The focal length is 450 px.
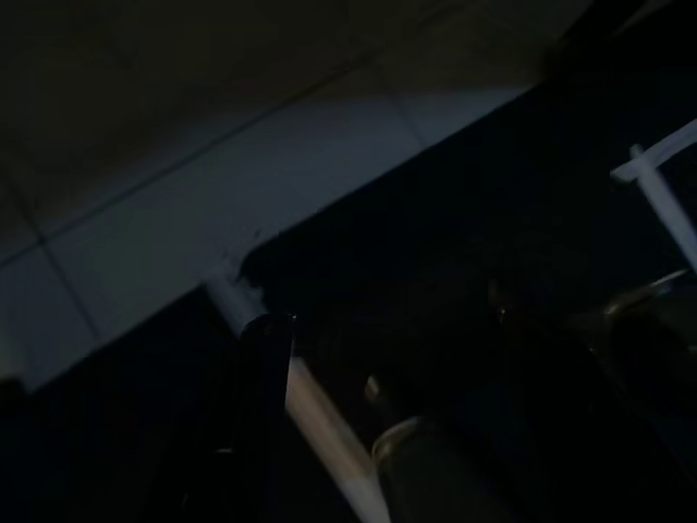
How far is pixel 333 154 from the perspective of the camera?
71.9 cm

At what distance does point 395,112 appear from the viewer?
29.38 inches

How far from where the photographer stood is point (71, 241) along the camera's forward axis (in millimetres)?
691

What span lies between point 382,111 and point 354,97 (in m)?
0.056

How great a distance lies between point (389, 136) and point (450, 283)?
0.260 m

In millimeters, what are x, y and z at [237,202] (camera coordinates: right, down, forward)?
(-181, -89, 696)

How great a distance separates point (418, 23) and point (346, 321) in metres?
0.552

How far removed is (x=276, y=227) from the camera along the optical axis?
2.254ft

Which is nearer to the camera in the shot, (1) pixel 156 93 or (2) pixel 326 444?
(2) pixel 326 444

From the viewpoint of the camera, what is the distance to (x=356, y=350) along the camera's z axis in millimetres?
658

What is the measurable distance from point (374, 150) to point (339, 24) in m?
0.266

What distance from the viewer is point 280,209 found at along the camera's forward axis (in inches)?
27.26

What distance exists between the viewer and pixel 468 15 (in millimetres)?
808

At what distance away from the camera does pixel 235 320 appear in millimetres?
660

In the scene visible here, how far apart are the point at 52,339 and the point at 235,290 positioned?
0.285 m

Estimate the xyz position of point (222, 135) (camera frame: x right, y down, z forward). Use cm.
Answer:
(-21.8, -20.5, 74.0)

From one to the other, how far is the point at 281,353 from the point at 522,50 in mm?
862

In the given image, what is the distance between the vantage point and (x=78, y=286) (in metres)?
0.676

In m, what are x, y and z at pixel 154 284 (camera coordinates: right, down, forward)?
(-0.303, 0.039, 0.672)
